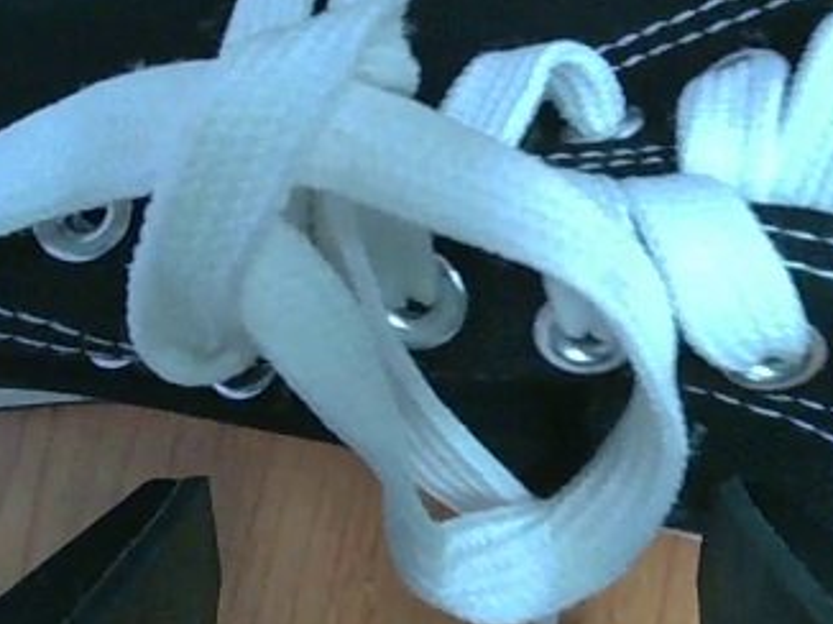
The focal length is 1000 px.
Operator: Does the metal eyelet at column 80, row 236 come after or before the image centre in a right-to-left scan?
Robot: after
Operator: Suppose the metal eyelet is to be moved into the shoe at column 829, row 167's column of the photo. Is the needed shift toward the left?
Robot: no
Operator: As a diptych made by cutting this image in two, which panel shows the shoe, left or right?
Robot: right
